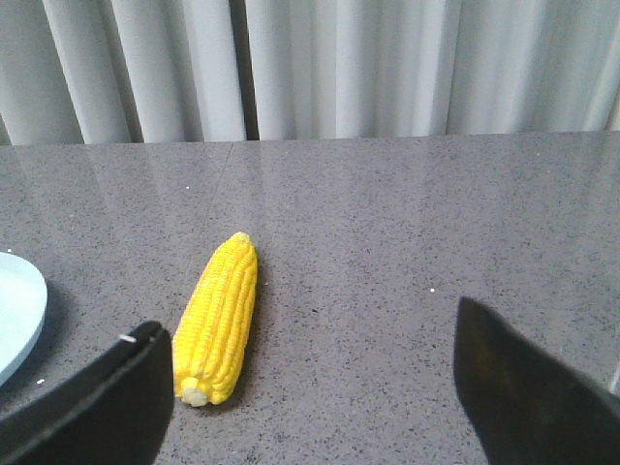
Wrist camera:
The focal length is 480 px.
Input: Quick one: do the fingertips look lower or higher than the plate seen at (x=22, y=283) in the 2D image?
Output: In the 2D image, the fingertips appear lower than the plate seen at (x=22, y=283).
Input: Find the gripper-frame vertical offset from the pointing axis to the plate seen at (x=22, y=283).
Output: It's 13.1 cm down.
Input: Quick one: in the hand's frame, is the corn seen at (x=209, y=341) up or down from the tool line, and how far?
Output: Move the gripper 11.7 cm down.
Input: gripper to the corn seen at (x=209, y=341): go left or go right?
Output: Left, as far as I can tell.
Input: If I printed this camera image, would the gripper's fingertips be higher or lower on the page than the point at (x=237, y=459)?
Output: In the camera image, the gripper's fingertips appear higher than the point at (x=237, y=459).
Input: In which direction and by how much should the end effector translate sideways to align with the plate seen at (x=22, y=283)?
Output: It's 25.8 cm to the left.
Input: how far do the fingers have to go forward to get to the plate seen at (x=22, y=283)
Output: 28.2 cm more.
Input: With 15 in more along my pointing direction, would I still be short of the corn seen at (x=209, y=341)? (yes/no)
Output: no
